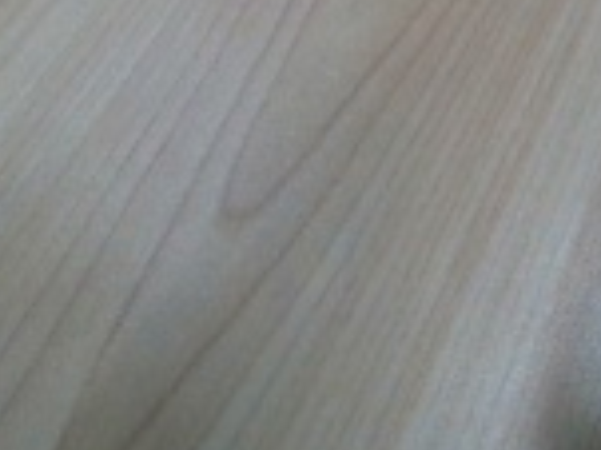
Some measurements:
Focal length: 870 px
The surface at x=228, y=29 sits 147 millimeters from the camera.
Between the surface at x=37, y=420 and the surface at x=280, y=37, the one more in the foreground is the surface at x=37, y=420.
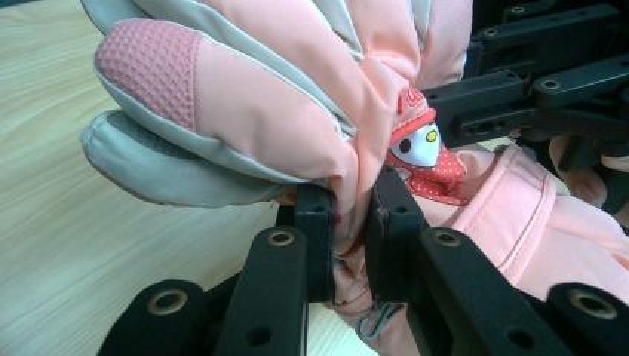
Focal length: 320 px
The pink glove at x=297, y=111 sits 71 millimeters from the camera.
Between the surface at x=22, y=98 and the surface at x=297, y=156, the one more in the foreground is the surface at x=297, y=156.
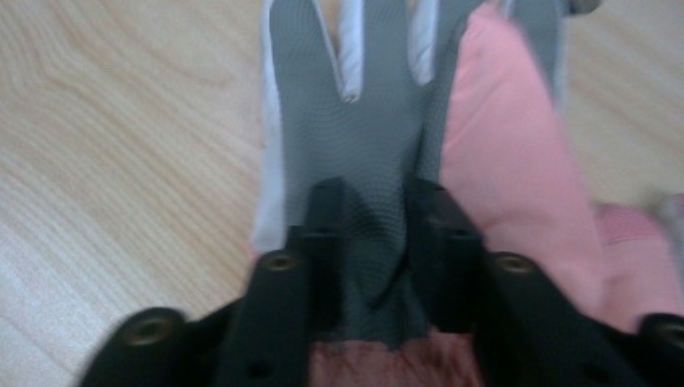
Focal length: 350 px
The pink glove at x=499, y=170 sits 107 millimeters from the camera.
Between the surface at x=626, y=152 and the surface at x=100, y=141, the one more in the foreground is the surface at x=100, y=141.
